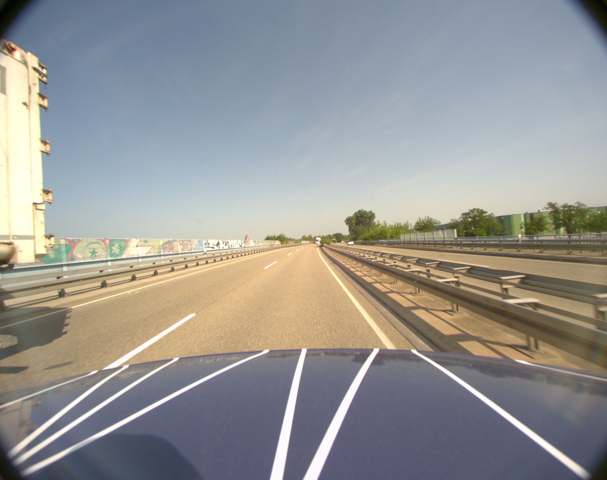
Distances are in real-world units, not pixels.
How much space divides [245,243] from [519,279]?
3148cm

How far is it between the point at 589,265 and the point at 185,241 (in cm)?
2464

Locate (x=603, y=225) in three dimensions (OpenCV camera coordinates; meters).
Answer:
(99.44, -5.69, 70.98)

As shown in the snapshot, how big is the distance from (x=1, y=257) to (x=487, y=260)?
59.7ft

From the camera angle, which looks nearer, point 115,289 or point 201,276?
point 115,289

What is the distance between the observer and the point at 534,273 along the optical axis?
8833 mm

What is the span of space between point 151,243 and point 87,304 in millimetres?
8779

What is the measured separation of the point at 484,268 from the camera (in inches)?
418

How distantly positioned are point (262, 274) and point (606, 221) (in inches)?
4822

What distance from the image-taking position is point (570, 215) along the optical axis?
242 ft

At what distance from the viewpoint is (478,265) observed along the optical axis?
38.4 ft

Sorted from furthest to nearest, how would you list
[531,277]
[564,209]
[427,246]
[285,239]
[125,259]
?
1. [564,209]
2. [285,239]
3. [427,246]
4. [125,259]
5. [531,277]

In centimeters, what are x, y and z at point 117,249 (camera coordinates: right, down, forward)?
(-1022, 37, 1167)

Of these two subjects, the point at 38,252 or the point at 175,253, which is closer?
the point at 38,252

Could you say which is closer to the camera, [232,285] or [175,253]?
[232,285]

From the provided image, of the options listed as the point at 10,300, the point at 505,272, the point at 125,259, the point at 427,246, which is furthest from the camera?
the point at 427,246

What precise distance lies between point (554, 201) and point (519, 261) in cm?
10158

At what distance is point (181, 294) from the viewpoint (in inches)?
286

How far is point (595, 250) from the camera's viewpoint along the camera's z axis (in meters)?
10.0

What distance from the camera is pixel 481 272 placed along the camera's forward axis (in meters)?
9.55

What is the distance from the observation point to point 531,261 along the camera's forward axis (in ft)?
38.3

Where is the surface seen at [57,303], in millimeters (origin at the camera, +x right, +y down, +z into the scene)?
(-7526, 1845, 6480)

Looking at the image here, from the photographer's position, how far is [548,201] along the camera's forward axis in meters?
77.8
